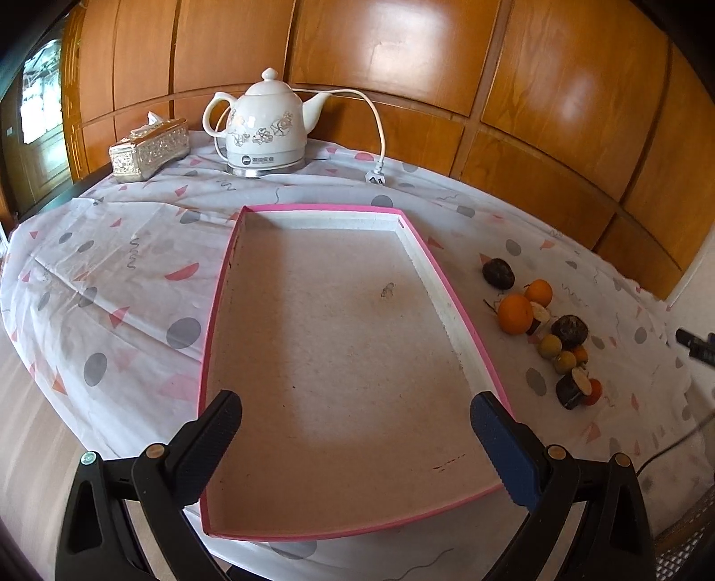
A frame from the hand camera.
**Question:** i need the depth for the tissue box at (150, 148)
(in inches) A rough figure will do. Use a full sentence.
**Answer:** The camera sees the tissue box at (150, 148) at a depth of 14 inches.

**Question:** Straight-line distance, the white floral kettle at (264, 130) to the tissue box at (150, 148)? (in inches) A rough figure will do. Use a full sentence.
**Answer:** Between the white floral kettle at (264, 130) and the tissue box at (150, 148), the distance is 11 inches.

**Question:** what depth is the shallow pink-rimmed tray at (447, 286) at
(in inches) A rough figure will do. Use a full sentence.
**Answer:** The camera sees the shallow pink-rimmed tray at (447, 286) at a depth of 9 inches.

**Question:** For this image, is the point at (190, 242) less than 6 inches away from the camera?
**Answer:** No.

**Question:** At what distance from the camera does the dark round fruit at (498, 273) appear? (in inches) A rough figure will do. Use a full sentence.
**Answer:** Relative to the camera, the dark round fruit at (498, 273) sits at a depth of 11 inches.

